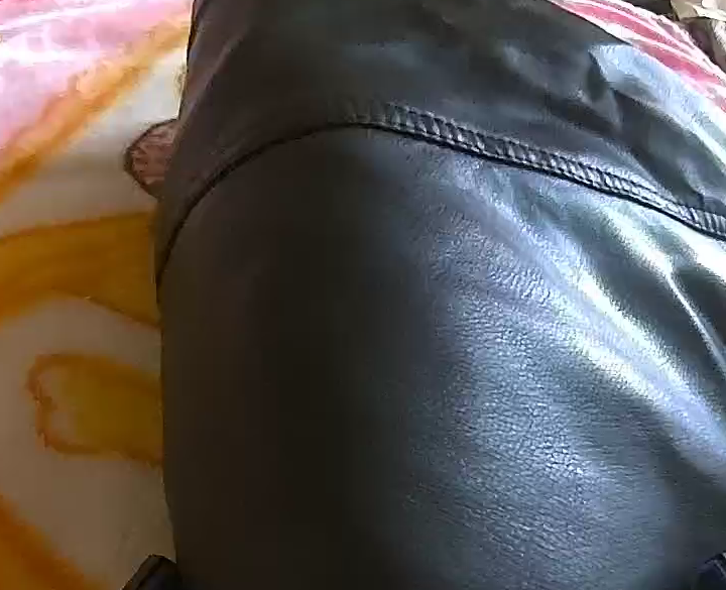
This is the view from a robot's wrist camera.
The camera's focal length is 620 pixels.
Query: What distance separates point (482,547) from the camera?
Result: approximately 8.6 centimeters
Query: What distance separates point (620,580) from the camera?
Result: approximately 9.0 centimeters
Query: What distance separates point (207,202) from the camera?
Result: approximately 13.4 centimeters
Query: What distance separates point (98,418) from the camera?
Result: approximately 16.9 centimeters
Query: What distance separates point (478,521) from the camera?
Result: approximately 8.8 centimeters
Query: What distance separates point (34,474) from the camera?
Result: approximately 15.2 centimeters
